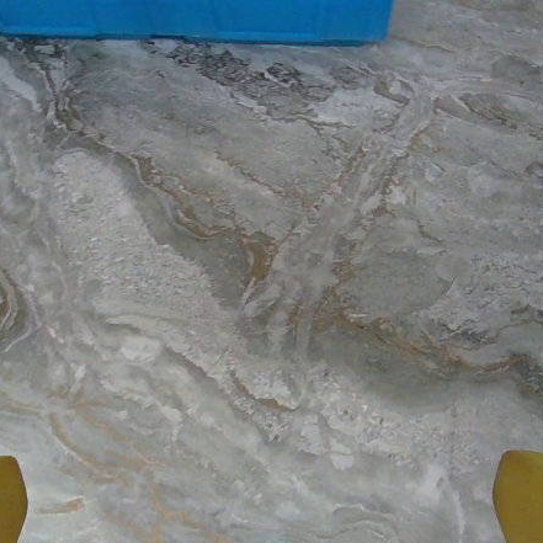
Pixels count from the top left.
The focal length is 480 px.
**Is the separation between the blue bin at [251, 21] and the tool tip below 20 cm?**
no

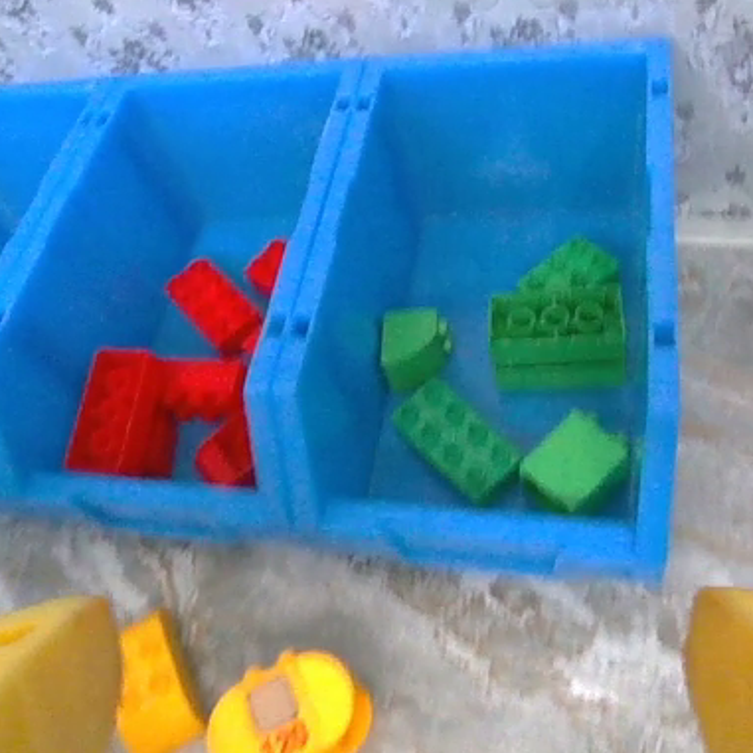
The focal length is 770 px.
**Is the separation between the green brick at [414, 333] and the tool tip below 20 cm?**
no

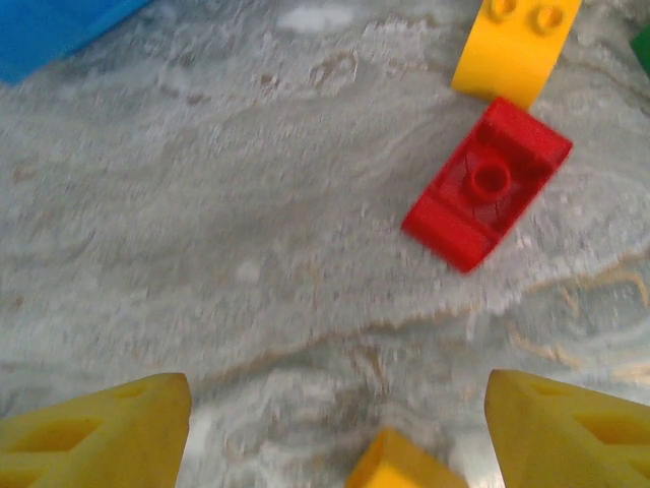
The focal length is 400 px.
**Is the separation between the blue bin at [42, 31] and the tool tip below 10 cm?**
no

